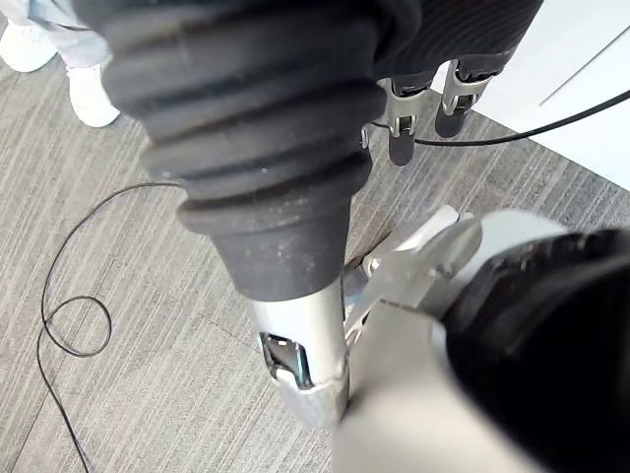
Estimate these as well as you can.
What's the depth of the spot at pixel (588,257) in this frame?

79 mm.

Depth to the spot at pixel (37,325), please.

698 mm.

is the spot at pixel (187,389) behind the spot at pixel (540,310) depth-wise
(yes/no)

Yes.

What's the depth of the spot at pixel (182,431) in this frame?

658 mm.

Range to the spot at pixel (27,116)?

693 mm.

